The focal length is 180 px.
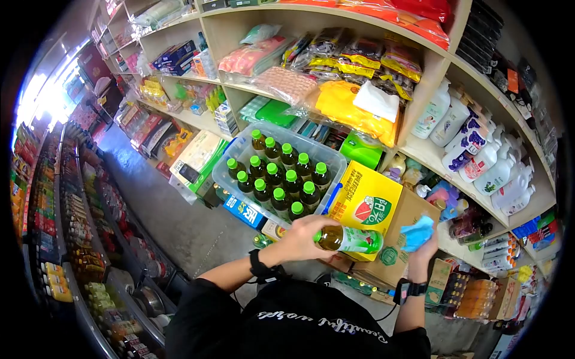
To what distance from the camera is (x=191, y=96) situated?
114.5 centimetres

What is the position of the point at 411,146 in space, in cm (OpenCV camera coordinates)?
(43.0, -11.5, 54.1)

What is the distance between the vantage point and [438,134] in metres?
0.51

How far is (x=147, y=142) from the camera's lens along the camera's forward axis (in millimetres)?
1267

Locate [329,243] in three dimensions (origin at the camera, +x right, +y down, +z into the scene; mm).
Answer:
(88, 141, 381)

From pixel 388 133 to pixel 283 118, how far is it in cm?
49.6

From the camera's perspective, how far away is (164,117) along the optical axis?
4.698ft

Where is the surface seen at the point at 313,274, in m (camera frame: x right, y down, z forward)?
(0.185, 0.757, 1.316)

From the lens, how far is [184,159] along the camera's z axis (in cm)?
95.1

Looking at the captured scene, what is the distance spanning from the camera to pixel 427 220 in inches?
13.87

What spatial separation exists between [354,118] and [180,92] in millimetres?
1352

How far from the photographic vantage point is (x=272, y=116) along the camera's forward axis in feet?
2.76

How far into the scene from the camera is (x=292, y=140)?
0.81 meters

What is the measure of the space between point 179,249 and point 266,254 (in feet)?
4.95

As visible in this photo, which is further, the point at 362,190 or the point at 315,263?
the point at 315,263

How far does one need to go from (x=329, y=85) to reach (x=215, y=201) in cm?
92.7

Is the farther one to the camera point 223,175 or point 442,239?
point 442,239

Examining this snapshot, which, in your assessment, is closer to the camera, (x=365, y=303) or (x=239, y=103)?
(x=239, y=103)

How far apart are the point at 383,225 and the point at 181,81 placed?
159.9cm

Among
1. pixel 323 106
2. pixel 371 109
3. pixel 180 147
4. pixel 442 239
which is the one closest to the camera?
pixel 371 109

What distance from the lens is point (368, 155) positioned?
631mm

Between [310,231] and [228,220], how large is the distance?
133.4 centimetres

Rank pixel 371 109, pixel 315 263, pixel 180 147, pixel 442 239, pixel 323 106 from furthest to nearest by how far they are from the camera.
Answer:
pixel 315 263
pixel 180 147
pixel 442 239
pixel 323 106
pixel 371 109
